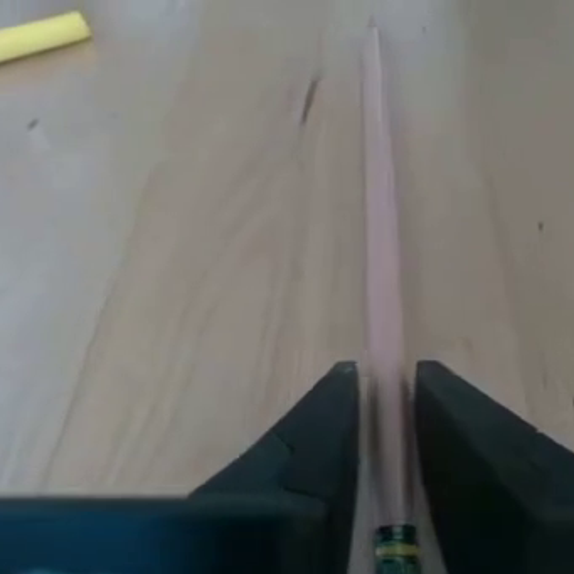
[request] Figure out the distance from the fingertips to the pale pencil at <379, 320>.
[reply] Straight-line range from the fingertips to the pale pencil at <379, 320>: 1.6 cm.
